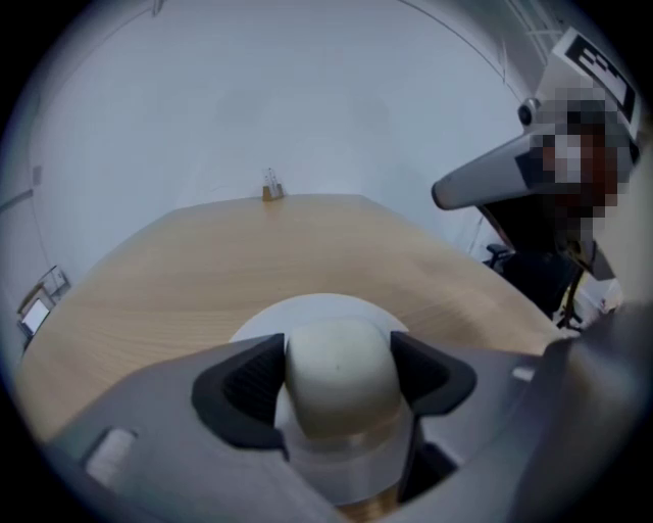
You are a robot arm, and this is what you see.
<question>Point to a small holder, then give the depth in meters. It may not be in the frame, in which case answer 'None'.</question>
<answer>[272, 191], 0.57 m</answer>
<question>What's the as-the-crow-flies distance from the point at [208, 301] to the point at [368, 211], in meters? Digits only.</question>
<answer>0.47</answer>
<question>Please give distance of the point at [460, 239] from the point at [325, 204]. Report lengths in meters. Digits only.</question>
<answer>1.26</answer>
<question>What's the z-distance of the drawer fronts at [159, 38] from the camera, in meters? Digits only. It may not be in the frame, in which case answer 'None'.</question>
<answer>None</answer>
